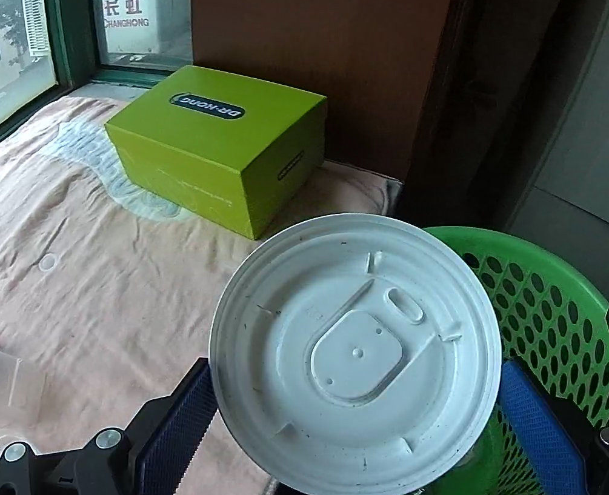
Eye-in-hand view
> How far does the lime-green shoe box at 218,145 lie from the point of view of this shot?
about 311 mm
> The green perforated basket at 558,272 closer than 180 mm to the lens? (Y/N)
N
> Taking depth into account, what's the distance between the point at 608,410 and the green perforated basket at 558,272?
about 135 mm
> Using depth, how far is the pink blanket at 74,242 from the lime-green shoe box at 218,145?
about 202 mm
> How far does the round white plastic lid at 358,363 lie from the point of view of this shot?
about 115 mm
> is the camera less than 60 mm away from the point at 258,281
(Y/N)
N
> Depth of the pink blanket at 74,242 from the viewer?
about 355 mm
